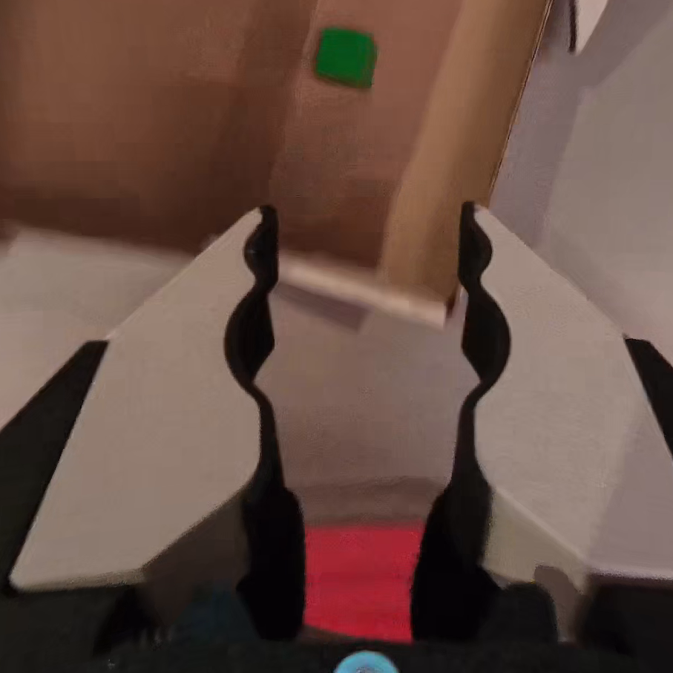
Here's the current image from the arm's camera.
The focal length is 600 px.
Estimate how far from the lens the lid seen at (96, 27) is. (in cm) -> Approx. 17.8 centimeters.
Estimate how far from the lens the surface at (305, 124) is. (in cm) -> Approx. 26.9 centimeters.
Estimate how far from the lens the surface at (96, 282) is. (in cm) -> Approx. 31.4 centimeters.
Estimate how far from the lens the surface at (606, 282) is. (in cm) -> Approx. 24.7 centimeters.
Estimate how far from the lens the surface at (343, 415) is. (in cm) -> Approx. 28.8 centimeters.
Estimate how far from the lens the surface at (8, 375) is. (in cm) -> Approx. 33.6 centimeters.
